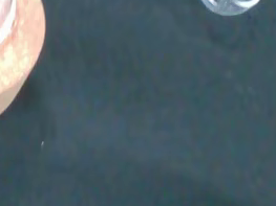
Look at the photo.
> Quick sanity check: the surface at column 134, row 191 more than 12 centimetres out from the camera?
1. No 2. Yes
2
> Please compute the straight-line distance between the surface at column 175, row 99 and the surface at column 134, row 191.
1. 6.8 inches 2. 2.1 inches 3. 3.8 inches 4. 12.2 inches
2
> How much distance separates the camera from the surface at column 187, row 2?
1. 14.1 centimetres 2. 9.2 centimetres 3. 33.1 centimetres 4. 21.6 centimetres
3
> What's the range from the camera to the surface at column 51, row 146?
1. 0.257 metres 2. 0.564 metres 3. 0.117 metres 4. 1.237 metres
1
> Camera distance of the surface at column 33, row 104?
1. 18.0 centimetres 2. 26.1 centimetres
2
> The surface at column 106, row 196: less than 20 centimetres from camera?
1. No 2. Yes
1
